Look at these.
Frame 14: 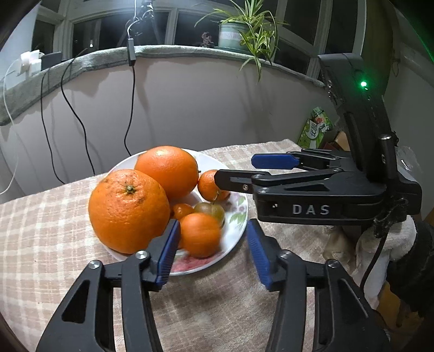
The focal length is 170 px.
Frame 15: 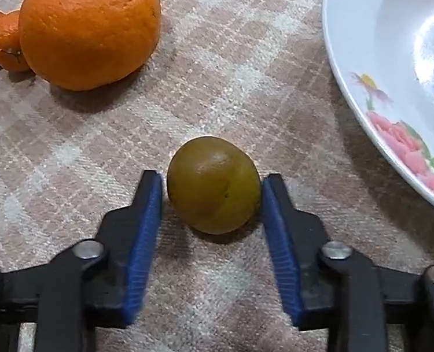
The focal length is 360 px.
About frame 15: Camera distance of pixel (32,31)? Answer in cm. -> 13.3
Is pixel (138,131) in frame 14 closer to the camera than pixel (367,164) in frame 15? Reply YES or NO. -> NO
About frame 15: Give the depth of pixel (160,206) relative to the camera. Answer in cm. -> 11.4
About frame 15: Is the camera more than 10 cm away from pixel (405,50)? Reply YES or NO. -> YES
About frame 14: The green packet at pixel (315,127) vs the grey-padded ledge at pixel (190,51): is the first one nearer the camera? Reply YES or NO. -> NO
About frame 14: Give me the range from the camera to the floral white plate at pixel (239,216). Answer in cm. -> 17.3
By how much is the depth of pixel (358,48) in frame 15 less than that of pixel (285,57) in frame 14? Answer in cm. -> 104.9
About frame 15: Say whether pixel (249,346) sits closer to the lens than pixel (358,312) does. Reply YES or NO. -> NO
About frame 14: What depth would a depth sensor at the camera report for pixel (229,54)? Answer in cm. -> 34.3
